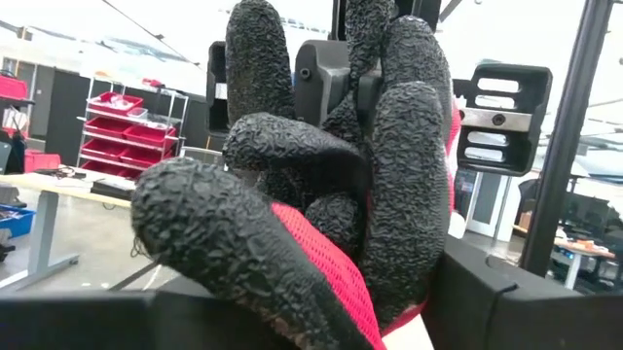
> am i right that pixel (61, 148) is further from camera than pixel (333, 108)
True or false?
True
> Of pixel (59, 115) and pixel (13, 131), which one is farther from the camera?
pixel (59, 115)
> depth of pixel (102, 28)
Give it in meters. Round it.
4.7
